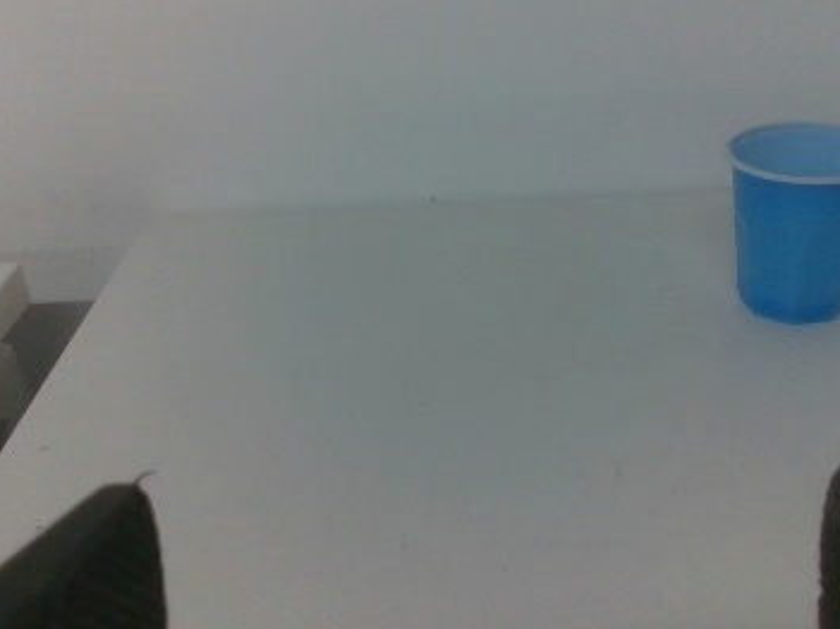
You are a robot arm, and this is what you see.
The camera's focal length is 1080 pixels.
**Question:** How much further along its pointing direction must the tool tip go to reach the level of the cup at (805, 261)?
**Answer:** 34.6 centimeters

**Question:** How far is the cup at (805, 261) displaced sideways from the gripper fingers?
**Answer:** right by 15.0 centimeters

